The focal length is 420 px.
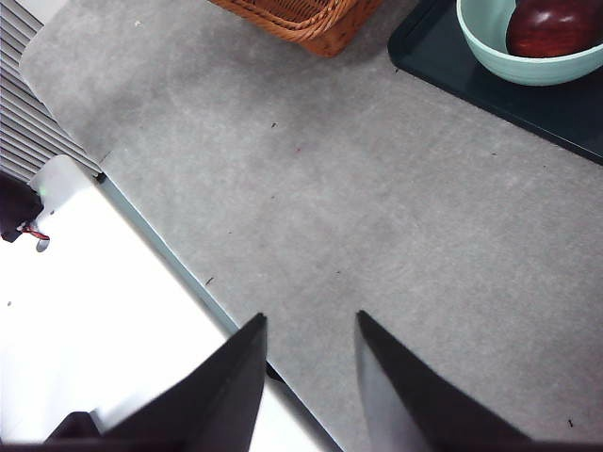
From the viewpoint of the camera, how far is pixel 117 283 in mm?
402

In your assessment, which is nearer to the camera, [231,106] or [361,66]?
[361,66]

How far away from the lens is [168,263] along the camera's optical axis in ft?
1.283

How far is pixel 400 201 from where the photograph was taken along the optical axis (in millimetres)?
326

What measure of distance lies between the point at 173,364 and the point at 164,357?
12 mm

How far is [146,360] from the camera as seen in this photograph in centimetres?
35.8

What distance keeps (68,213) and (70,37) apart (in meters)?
0.306

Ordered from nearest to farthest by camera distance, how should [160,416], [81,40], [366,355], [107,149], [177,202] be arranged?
[160,416]
[366,355]
[177,202]
[107,149]
[81,40]

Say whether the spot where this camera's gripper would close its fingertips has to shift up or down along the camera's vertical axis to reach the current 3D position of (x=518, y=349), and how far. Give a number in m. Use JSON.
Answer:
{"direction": "down", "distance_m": 0.047}

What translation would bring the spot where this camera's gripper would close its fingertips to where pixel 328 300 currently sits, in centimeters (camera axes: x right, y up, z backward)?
(1.3, -2.8, -19.5)

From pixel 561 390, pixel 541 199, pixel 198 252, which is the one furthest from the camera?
pixel 198 252

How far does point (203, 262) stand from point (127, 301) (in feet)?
0.270

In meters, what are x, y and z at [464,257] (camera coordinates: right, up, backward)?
(0.107, -0.023, -0.294)

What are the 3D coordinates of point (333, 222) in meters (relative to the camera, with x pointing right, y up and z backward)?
(0.019, 0.002, -0.341)

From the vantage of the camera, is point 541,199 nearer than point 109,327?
Yes

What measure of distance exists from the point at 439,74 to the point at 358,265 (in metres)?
0.173

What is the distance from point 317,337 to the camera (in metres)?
0.311

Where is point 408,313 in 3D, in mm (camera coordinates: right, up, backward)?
(69, -61, -294)

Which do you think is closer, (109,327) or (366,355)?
(366,355)

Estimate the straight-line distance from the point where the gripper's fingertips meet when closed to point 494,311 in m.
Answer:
0.194

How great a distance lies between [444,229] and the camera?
1.004ft

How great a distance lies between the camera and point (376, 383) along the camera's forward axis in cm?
9.5

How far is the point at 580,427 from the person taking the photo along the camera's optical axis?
23.6 cm

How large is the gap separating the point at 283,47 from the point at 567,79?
26.6 centimetres

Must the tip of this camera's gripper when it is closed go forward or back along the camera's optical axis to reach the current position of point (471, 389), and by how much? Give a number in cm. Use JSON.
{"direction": "forward", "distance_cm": 14.0}

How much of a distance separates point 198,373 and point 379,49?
37.0 cm

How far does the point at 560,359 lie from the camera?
0.252 metres
